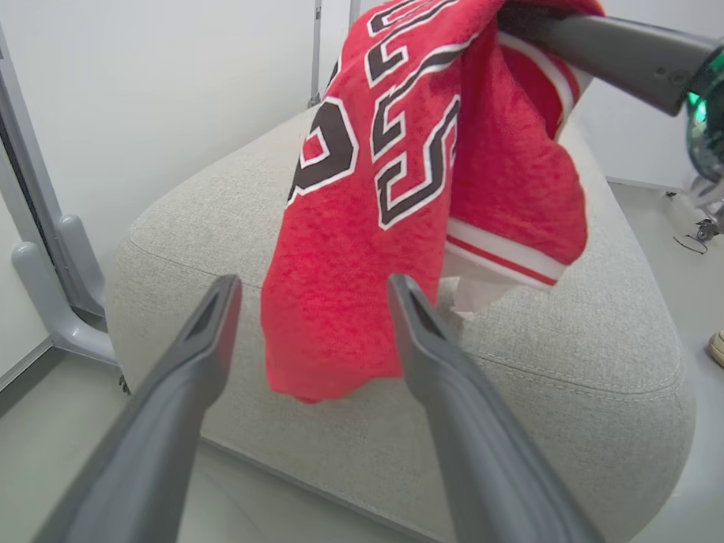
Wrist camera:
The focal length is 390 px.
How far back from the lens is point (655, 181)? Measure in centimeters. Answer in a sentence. Point (655, 181) appears at a camera distance of 129.7 cm.
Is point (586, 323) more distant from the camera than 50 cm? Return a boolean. false
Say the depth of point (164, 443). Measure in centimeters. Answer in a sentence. Along the camera's viewing axis, point (164, 443) is 6.0 cm out.
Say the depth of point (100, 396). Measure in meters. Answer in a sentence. The z-distance from the camera to point (100, 396) is 0.582 m.
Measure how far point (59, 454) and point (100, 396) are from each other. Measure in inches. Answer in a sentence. The 3D distance between point (59, 454) and point (100, 396) comes to 3.9 in.
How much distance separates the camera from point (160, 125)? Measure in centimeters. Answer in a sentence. The distance from the camera to point (160, 125) is 69.0 cm.
